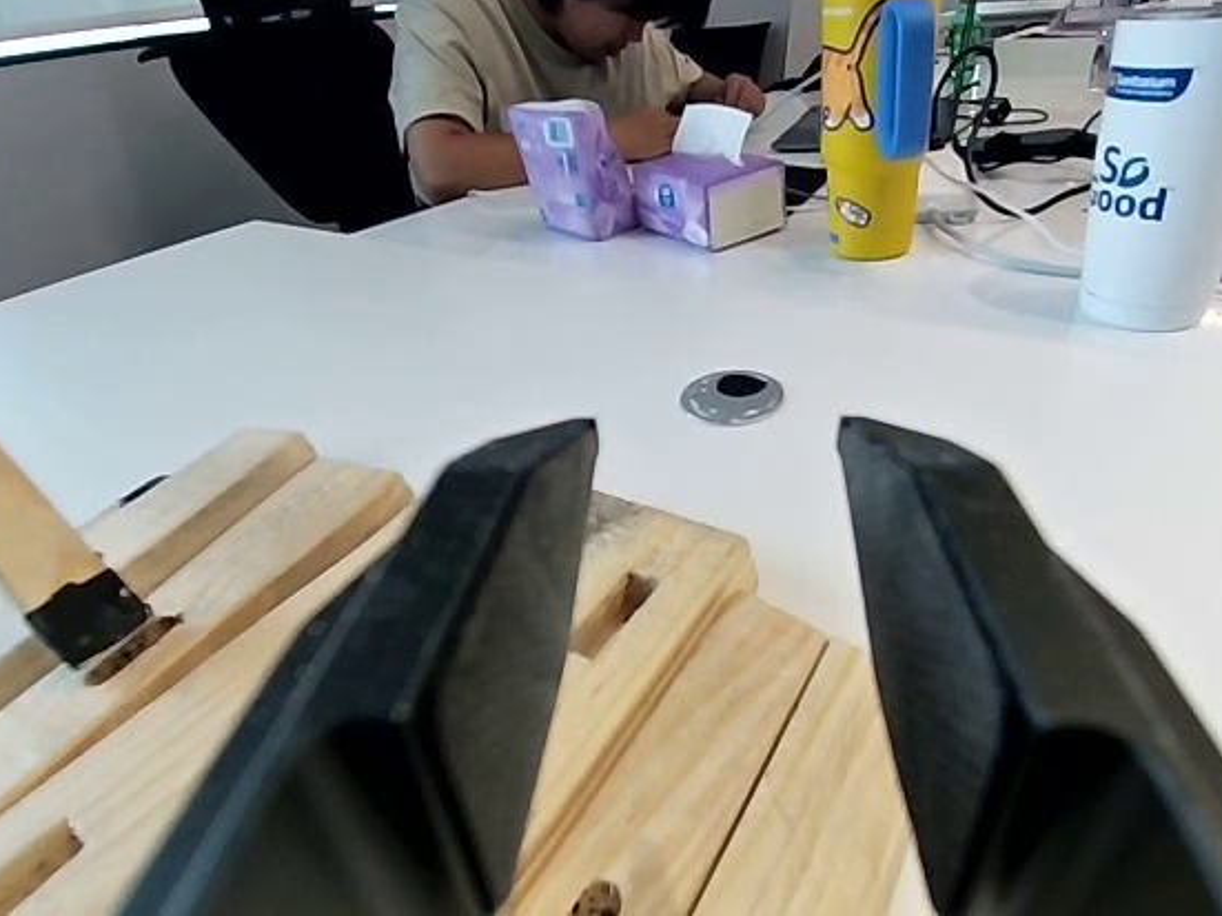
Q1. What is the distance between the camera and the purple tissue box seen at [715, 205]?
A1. ~58.7 cm

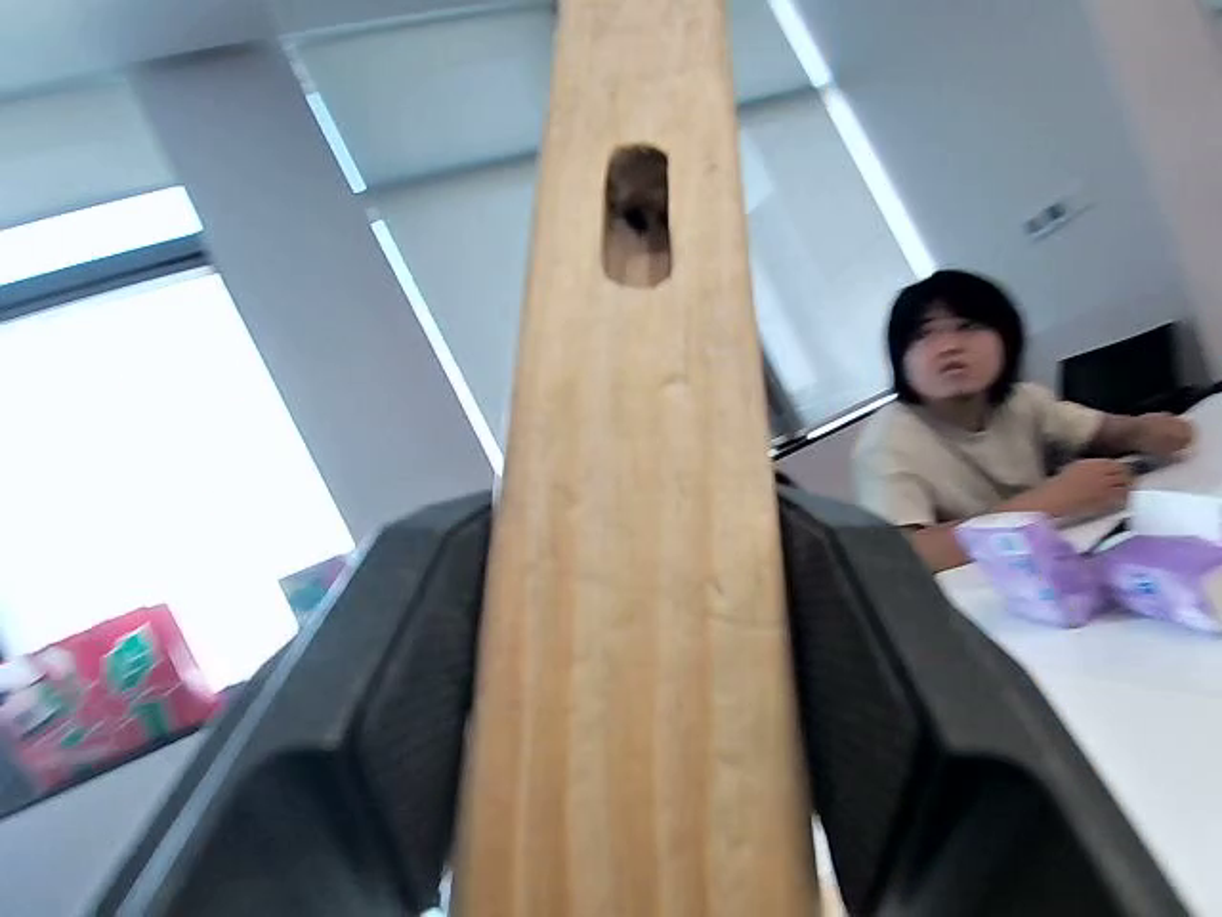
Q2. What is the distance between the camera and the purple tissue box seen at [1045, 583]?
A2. ~60.7 cm

